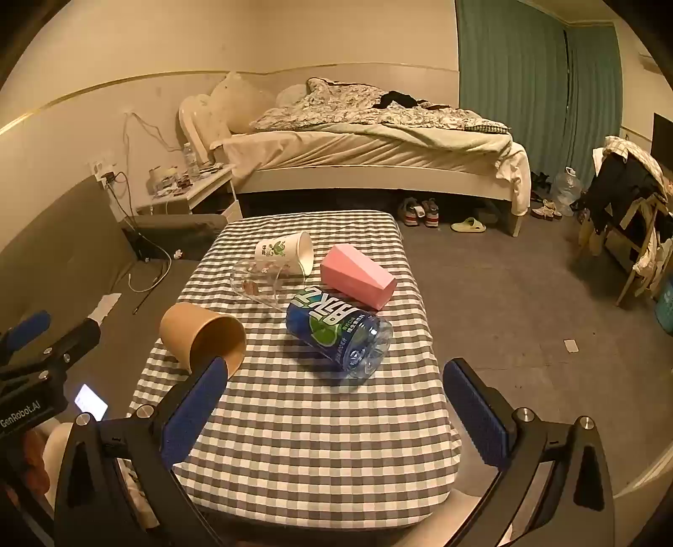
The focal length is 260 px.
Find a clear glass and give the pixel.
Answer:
[258, 284]

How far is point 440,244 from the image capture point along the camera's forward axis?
4.563 feet

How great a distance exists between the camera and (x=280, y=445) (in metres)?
0.224

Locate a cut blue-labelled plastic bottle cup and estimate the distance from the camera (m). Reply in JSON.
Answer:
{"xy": [338, 334], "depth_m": 0.256}

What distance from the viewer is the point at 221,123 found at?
1443mm

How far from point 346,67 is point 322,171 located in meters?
1.748

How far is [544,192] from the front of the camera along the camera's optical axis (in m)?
2.099

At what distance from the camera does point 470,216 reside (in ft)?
5.164

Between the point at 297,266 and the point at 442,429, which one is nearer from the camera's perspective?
the point at 442,429

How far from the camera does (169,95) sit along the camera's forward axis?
1.012 metres

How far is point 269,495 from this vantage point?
7.08 inches

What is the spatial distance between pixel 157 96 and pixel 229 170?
2.313 ft

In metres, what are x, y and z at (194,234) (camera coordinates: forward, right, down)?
(0.827, -0.514, -0.174)

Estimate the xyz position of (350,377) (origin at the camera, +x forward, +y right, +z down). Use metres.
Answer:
(0.285, 0.016, 0.109)

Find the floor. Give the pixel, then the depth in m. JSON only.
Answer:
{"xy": [449, 263], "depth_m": 1.262}

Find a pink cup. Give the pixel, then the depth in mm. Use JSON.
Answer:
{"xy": [357, 277], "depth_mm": 341}

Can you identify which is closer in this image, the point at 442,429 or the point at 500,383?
the point at 442,429

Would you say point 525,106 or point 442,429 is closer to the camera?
point 442,429

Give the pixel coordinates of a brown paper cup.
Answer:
[202, 336]

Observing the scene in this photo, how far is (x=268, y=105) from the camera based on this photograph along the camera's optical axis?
2.101 meters

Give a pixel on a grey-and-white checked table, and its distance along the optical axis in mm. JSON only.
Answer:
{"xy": [319, 429], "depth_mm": 237}

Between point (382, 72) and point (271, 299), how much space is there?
2792 millimetres

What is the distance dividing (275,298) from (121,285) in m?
0.857
